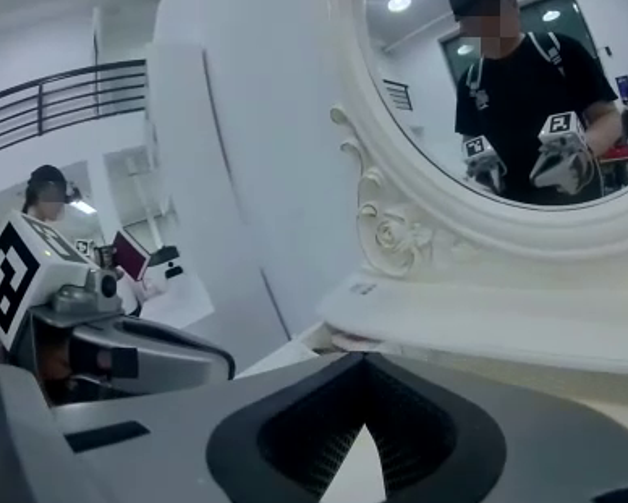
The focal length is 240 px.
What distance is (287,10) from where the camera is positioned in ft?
1.44

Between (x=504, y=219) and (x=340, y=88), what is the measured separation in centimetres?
31.4

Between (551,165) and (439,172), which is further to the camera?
(439,172)

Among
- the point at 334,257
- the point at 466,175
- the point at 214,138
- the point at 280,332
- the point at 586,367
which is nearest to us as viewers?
the point at 586,367

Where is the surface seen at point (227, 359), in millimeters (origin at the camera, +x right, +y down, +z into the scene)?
(-61, 74, 164)

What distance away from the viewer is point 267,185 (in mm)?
766

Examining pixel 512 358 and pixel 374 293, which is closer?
pixel 512 358

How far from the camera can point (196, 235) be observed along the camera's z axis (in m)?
0.94

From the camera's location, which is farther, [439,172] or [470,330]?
[439,172]

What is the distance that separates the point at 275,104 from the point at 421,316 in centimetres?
61.5

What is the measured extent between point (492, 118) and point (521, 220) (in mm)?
138

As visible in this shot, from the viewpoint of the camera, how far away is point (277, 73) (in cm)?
54.9

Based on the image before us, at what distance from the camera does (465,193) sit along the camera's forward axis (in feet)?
0.85

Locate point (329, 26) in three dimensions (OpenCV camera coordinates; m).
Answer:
(0.005, -0.375, 0.318)

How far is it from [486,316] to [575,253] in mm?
124

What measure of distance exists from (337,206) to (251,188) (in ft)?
1.49

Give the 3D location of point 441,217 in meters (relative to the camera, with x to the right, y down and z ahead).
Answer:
(0.166, -0.044, 0.290)

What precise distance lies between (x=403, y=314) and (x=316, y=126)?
42.4 centimetres

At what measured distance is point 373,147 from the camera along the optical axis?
336mm

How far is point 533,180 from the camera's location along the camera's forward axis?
0.21m

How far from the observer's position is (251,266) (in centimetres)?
105.1

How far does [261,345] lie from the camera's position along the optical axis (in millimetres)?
1065

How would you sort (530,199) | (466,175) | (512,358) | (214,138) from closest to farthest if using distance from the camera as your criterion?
1. (512,358)
2. (530,199)
3. (466,175)
4. (214,138)
